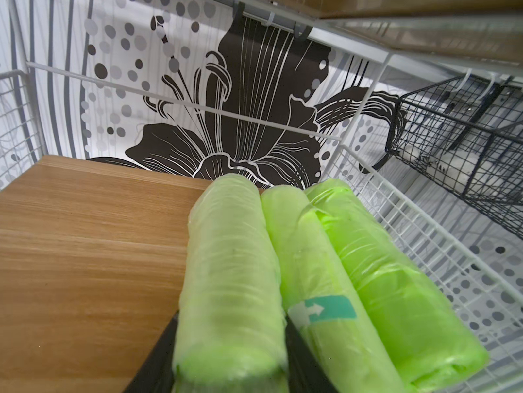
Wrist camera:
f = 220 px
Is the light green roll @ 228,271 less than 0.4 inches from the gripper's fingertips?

No.

